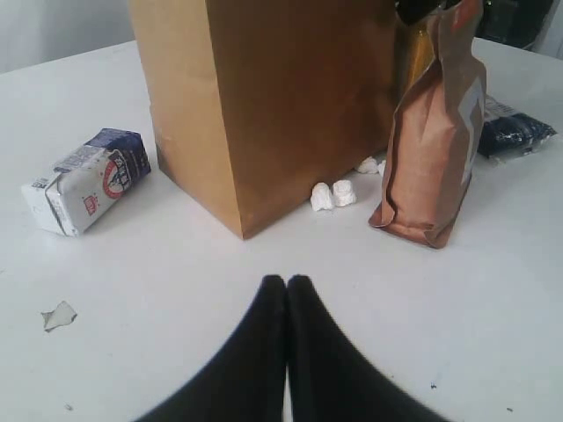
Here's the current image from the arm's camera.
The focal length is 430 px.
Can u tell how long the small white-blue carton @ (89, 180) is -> 10.9 centimeters
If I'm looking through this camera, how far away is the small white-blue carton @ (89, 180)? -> 35.7 centimeters
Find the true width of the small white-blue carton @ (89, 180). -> 5.6 centimeters
